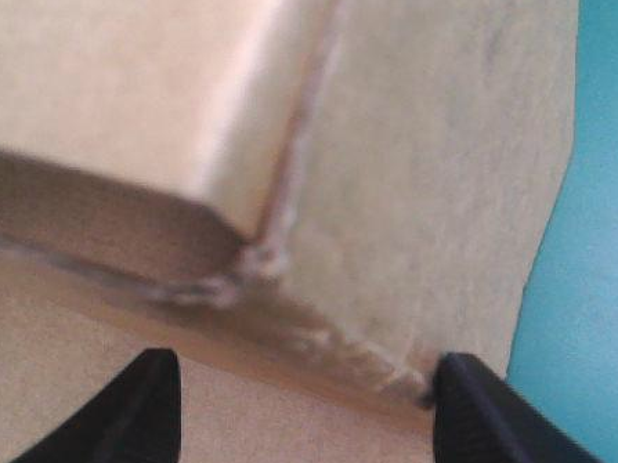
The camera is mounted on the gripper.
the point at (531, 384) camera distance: 21.5 cm.
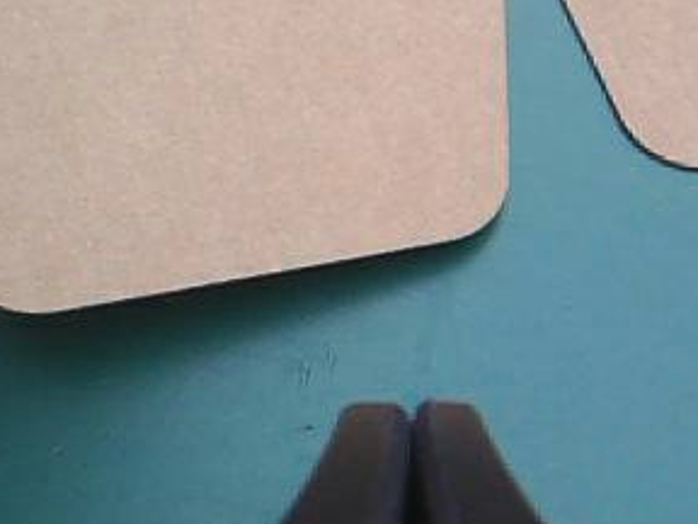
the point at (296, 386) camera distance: 26.7 cm.
